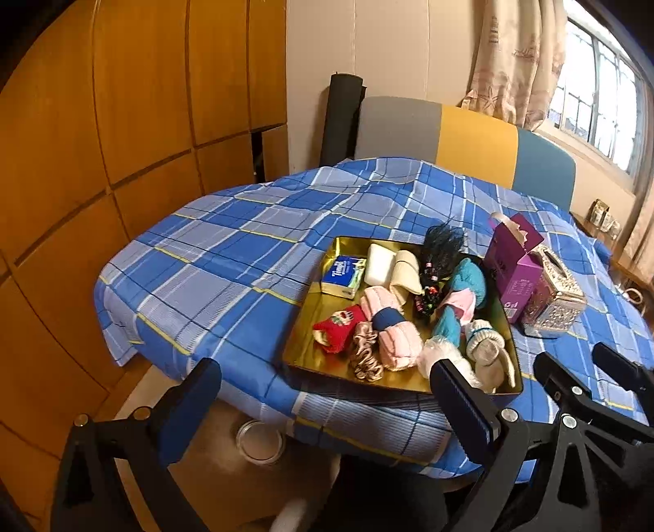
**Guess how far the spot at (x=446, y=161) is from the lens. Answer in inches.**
36.0 inches

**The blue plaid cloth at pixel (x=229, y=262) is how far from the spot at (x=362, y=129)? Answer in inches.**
37.0 inches

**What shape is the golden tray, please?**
It is roughly rectangular with rounded corners.

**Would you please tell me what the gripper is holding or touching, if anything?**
The gripper does not appear to be holding anything.

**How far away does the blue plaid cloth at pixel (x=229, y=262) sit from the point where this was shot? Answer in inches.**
18.6 inches

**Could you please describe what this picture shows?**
A bedroom with a bed covered in blue plaid fabric, on which sit a golden tray of rolled socks and other small items and a couple of boxes, with black gripper parts in the foreground.

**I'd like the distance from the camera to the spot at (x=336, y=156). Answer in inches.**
45.9 inches

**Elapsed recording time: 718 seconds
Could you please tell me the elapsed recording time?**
718 seconds

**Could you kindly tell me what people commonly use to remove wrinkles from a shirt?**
A clothes iron

